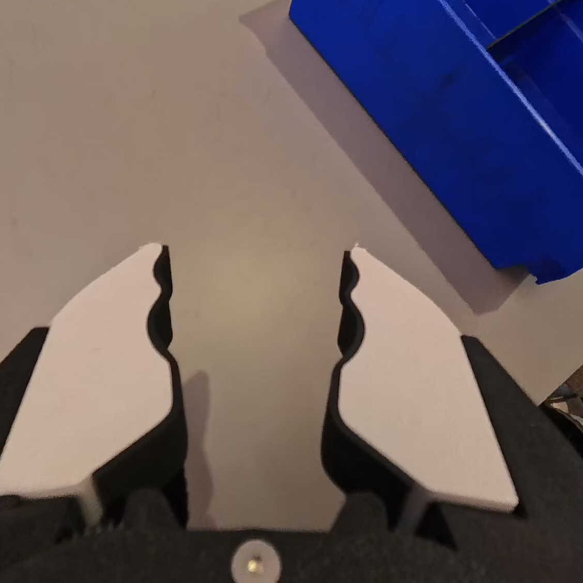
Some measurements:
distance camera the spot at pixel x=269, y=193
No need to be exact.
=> Depth: 0.29 m.
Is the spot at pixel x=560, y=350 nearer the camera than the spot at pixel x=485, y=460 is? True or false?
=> False
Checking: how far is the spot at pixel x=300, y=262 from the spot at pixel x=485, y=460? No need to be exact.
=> Roughly 0.22 m in a straight line.
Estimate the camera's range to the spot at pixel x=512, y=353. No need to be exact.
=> Roughly 0.33 m from the viewpoint.
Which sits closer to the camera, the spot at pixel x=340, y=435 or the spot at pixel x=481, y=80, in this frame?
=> The spot at pixel x=340, y=435, I think.
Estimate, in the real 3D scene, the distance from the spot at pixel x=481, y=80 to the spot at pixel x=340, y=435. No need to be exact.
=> It's about 0.26 m.
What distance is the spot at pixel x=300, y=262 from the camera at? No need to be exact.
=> That's 0.28 m.
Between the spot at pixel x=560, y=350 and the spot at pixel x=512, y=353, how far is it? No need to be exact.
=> Around 0.05 m, point to point.
